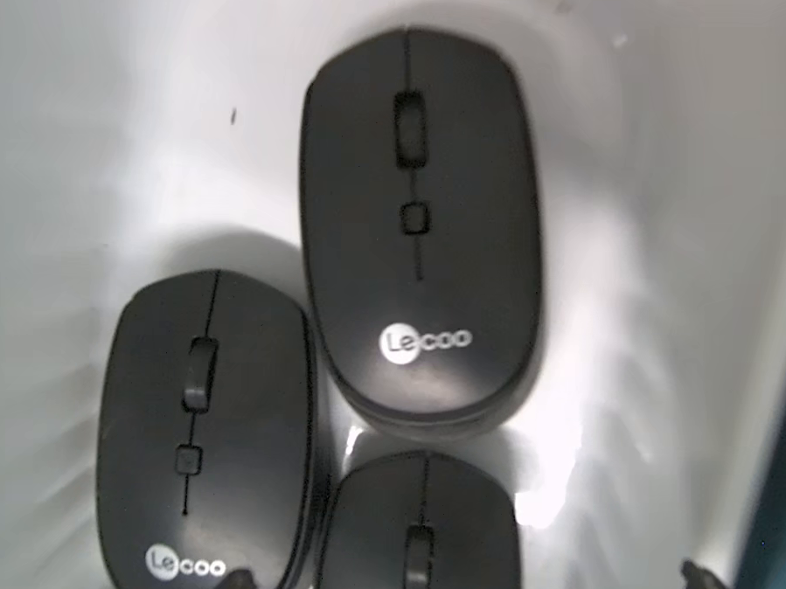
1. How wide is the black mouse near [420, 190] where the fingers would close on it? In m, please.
0.055 m
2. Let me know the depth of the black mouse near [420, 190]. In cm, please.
13.4 cm
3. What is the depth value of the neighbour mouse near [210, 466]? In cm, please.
14.6 cm
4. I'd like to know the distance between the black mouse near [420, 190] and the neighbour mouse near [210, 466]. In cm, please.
8.3 cm
